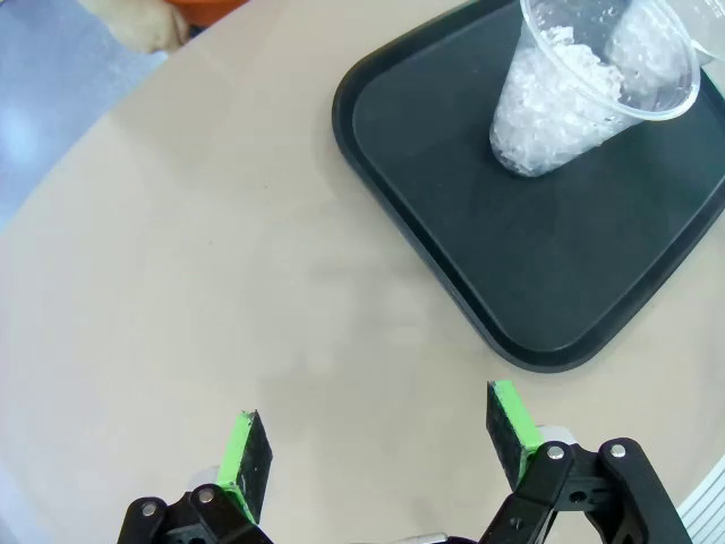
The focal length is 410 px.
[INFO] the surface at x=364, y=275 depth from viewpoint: 28.9 centimetres.
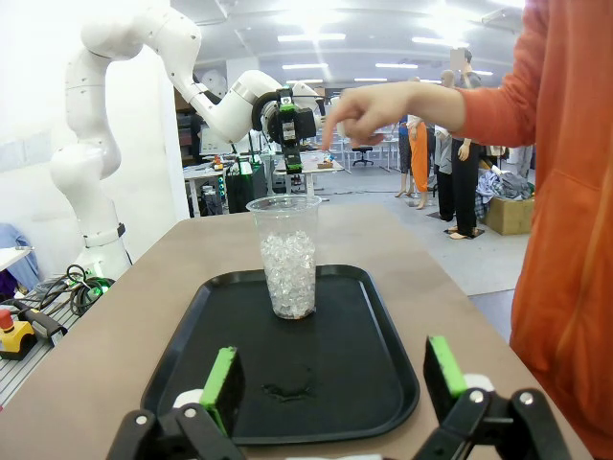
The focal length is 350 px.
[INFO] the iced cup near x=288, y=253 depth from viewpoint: 39.9 centimetres.
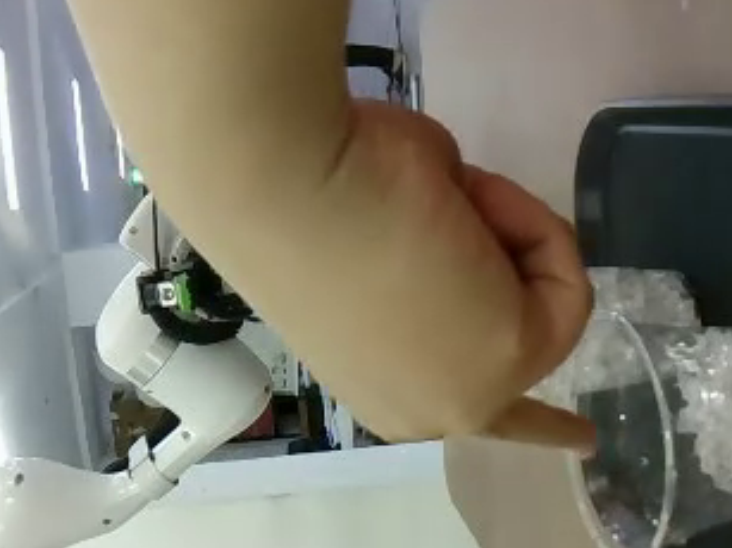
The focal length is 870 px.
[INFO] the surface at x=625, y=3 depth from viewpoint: 52.5 centimetres.
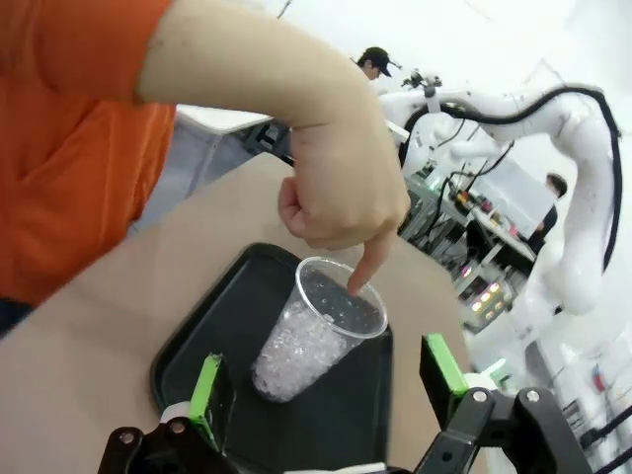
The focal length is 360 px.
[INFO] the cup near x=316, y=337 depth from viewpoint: 28.8 centimetres.
